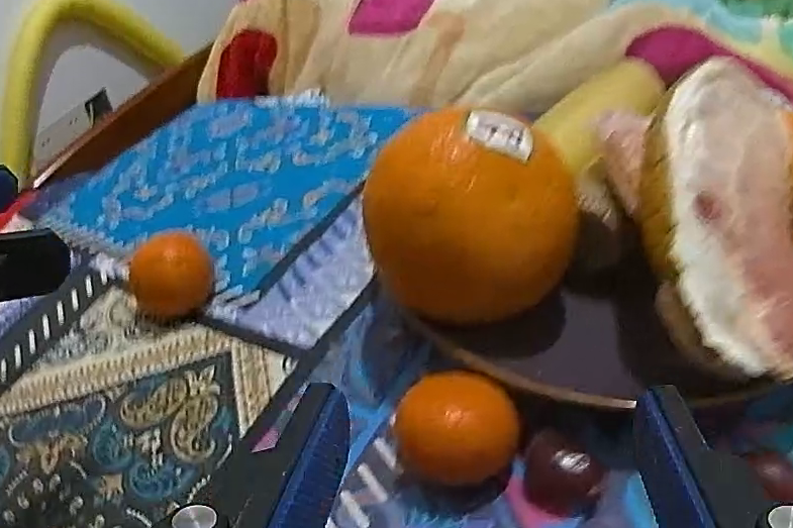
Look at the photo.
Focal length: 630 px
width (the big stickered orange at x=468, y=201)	63mm
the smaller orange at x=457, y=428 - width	34mm
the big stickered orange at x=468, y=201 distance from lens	168mm
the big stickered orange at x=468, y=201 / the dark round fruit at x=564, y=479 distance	78mm
